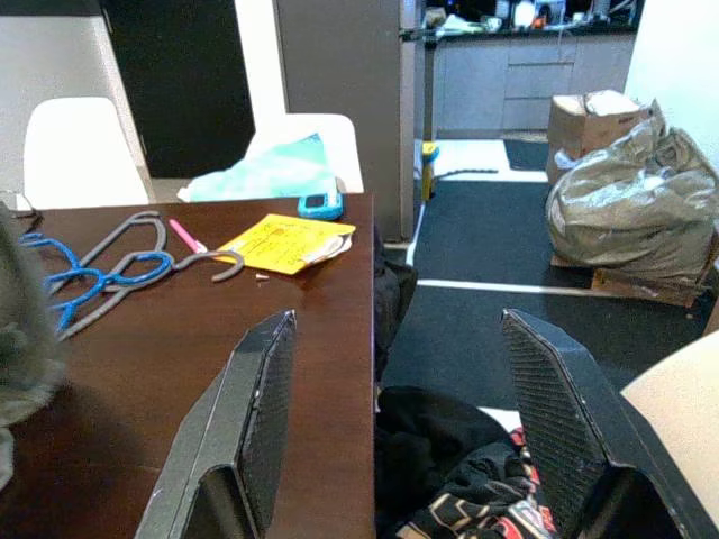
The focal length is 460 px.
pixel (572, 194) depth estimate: 143.8 centimetres.
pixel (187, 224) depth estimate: 63.3 centimetres.
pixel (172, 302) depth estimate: 45.6 centimetres.
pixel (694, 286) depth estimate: 138.7 centimetres.
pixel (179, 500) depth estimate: 6.5 centimetres.
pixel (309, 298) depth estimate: 44.8 centimetres.
